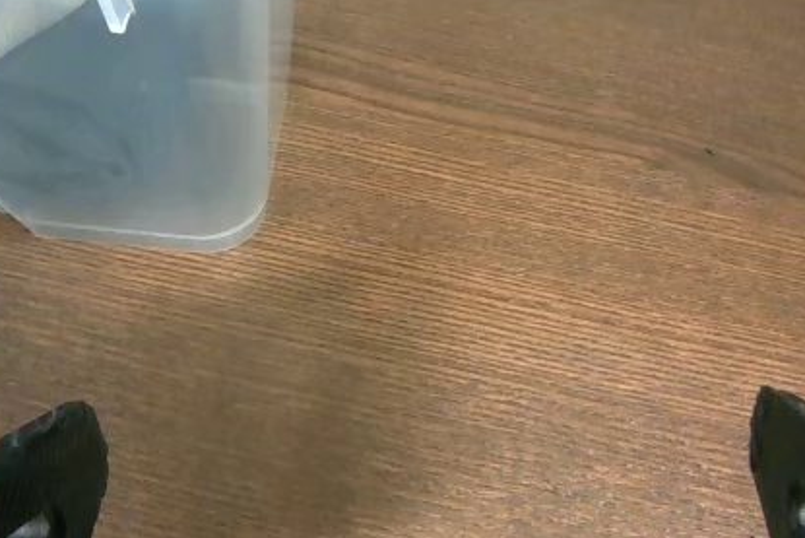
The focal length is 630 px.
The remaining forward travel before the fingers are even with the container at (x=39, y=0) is 4.5 centimetres.
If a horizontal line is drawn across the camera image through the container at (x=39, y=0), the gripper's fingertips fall below it.
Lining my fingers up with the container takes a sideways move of 6.5 centimetres left.
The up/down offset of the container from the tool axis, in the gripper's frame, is 5.8 centimetres up.
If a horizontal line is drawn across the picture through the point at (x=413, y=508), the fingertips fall above it.
